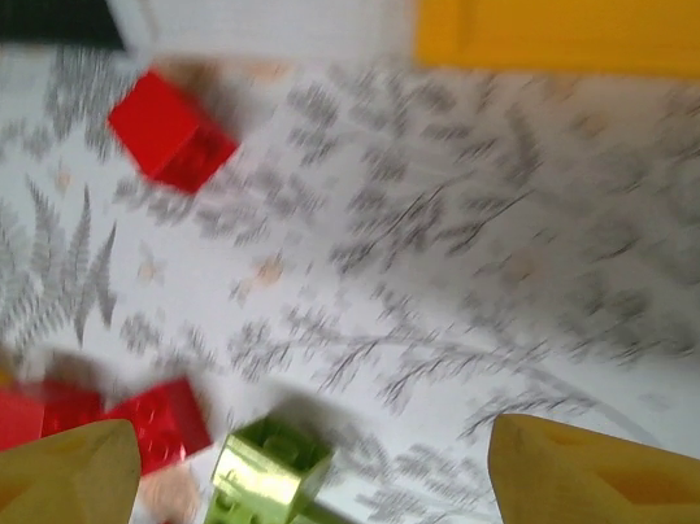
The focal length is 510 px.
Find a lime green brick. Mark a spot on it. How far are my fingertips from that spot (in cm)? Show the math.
Where the fingertips would meet: at (314, 440), depth ≈ 9.3 cm
Lime green brick: at (273, 467), depth ≈ 17.2 cm
Forward = object depth − fingertip depth = 17.2 − 9.3 = 7.9 cm
Right of the fingertips ≈ -1.3 cm
Down from the fingertips ≈ 4.0 cm
Distance = √(forward² + right² + down²) = √(7.9² + (-1.3)² + 4.0²) = 8.9 cm
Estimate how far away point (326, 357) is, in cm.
20.0
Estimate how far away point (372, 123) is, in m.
0.203
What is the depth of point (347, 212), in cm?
20.3
